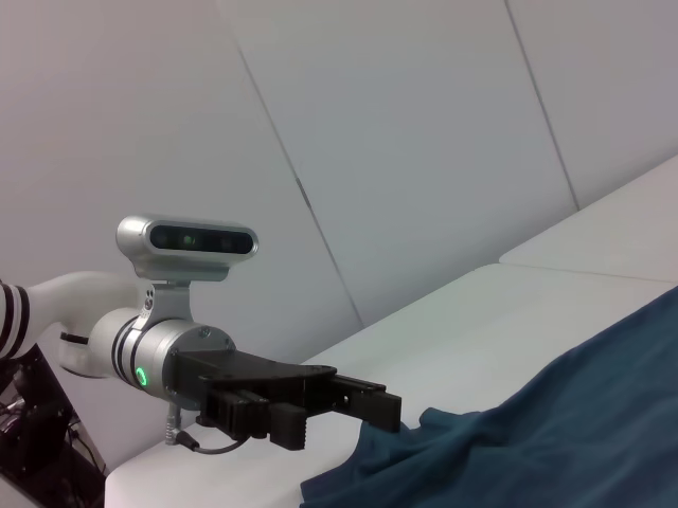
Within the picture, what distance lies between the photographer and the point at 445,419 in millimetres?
550

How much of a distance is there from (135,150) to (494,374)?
1.793 feet

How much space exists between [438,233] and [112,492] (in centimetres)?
57.2

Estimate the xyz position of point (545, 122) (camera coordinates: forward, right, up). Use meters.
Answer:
(1.002, 0.310, 0.209)

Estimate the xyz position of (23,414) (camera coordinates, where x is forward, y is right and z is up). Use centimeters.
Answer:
(154.7, -76.5, -37.6)

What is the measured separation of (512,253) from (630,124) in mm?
307

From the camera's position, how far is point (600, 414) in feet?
1.547

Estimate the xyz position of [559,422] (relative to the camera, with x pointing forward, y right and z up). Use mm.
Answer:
(465, 154, -119)

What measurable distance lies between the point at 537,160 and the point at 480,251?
0.168m

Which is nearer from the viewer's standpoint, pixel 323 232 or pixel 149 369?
pixel 149 369

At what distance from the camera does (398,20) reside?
921mm

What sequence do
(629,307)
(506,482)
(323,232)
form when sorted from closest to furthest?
1. (506,482)
2. (629,307)
3. (323,232)

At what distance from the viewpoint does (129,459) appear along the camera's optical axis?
89.4cm

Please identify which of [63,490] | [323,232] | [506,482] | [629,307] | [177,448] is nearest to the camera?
[506,482]

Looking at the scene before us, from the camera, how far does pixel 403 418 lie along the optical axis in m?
0.611

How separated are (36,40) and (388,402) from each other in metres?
0.682

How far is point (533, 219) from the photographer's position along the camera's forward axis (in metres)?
1.026

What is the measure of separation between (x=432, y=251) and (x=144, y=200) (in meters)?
0.430

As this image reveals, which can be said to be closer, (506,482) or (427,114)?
(506,482)

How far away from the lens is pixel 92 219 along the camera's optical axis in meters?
0.854

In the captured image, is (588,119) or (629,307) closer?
(629,307)

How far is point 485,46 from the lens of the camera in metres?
0.959

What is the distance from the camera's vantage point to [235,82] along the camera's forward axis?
87.7 cm
